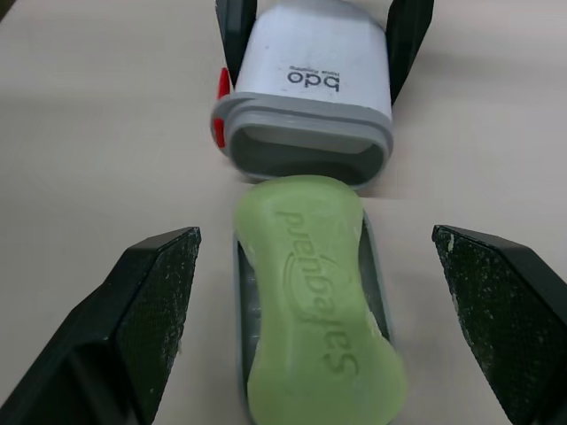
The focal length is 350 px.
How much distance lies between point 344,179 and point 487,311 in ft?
0.265

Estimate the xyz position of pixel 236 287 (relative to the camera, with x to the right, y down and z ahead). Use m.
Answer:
(-0.018, 0.028, 0.130)

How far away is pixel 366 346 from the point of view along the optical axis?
0.095 metres

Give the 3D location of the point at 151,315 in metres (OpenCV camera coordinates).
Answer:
(-0.026, 0.020, 0.067)

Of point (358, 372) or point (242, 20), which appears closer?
point (358, 372)

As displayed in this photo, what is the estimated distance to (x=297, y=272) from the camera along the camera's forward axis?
105 mm

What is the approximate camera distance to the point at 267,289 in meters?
0.107

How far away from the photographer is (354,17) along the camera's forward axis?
0.158m

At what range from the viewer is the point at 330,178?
0.132 meters

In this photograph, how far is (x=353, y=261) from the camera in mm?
112

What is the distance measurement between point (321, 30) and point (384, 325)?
0.124 metres

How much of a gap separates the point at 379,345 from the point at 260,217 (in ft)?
0.178

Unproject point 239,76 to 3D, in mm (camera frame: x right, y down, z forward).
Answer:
(-19, -57, 143)

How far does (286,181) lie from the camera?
0.126 m

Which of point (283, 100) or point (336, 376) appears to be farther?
point (283, 100)

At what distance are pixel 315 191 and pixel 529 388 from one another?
0.261 ft

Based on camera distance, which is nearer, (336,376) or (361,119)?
(336,376)

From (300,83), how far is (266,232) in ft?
0.197

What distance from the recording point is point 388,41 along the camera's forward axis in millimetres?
160

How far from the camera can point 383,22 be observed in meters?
0.191

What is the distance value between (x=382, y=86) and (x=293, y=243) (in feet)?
0.253
